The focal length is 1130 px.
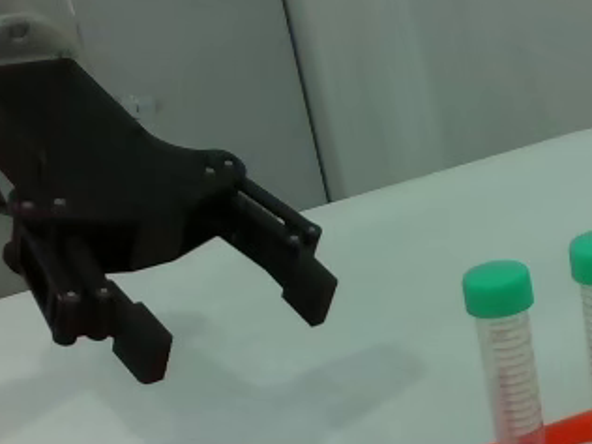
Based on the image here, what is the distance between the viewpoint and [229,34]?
2604mm

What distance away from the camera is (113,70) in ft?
8.41

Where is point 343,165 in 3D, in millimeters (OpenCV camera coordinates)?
(108, -127, 2566)

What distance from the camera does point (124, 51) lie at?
255.9 cm

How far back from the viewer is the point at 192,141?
2653 mm

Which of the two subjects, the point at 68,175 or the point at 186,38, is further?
the point at 186,38

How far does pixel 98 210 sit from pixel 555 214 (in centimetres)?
41.0

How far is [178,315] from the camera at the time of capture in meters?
0.72

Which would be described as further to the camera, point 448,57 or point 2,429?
point 448,57

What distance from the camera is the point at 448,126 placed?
192.1 cm

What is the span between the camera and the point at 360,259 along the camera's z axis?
75.0cm

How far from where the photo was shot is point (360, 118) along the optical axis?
235.6 centimetres

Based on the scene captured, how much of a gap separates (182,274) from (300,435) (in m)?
0.26

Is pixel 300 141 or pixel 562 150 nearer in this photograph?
pixel 562 150

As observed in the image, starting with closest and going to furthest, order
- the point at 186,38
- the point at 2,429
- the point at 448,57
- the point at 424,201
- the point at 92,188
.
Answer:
the point at 92,188, the point at 2,429, the point at 424,201, the point at 448,57, the point at 186,38

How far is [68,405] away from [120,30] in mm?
2002

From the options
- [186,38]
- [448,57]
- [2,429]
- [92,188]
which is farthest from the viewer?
[186,38]

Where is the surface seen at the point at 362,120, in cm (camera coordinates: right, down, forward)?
(13.7, -20.8, 234.7)

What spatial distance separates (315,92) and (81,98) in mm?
2126

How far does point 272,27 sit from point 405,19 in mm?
710

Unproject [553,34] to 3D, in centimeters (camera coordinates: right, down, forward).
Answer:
(33.7, -24.6, 148.5)

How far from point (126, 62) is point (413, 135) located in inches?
30.48

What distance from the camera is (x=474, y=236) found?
0.75 metres
